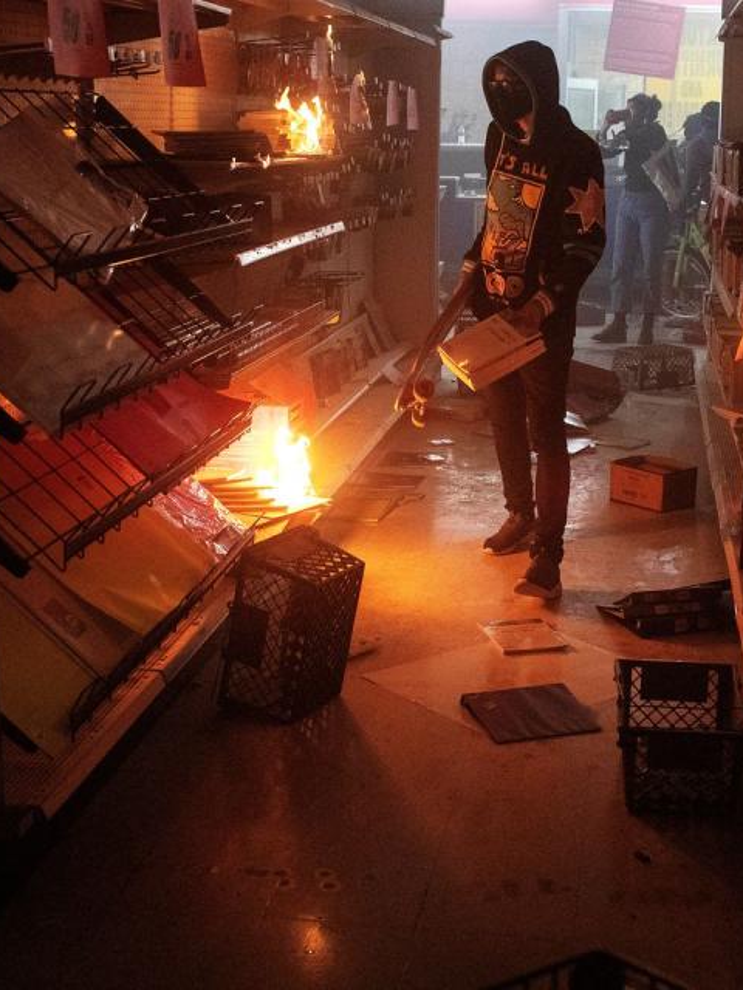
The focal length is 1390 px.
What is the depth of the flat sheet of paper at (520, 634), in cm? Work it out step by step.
Edge pixels: (488, 639), (561, 634)
Real size: about 23.7 cm
Size in the image = sqrt((561 - 488)^2 + (639 - 634)^2) = 73 px
Depth = focal length * real size / size in the image = 1390 * 23.7 / 73 = 451.3 cm
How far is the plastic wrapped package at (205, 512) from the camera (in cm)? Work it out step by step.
Edge pixels: (170, 489), (236, 550)
Real size: about 26.9 cm
Size in the image = sqrt((236 - 170)^2 + (550 - 489)^2) = 90 px
Depth = focal length * real size / size in the image = 1390 * 26.9 / 90 = 415.5 cm
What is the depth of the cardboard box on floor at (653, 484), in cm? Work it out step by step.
Edge pixels: (608, 478), (697, 489)
Real size: about 39.1 cm
Size in the image = sqrt((697 - 608)^2 + (489 - 478)^2) = 90 px
Depth = focal length * real size / size in the image = 1390 * 39.1 / 90 = 603.9 cm
